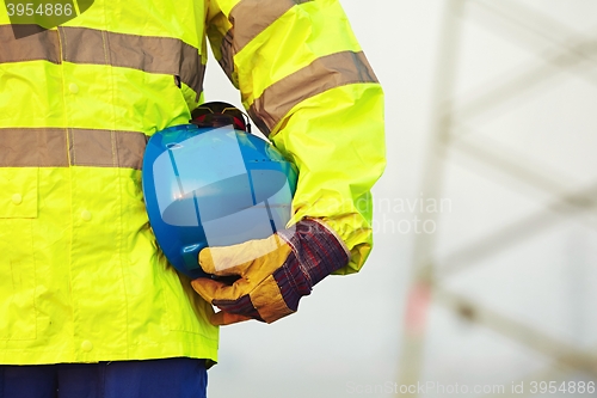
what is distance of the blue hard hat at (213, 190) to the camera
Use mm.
1790
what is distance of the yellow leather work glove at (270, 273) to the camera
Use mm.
1733
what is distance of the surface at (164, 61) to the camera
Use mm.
1844
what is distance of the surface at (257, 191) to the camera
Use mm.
1806
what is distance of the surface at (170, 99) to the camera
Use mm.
1855
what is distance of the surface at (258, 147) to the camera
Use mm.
1850
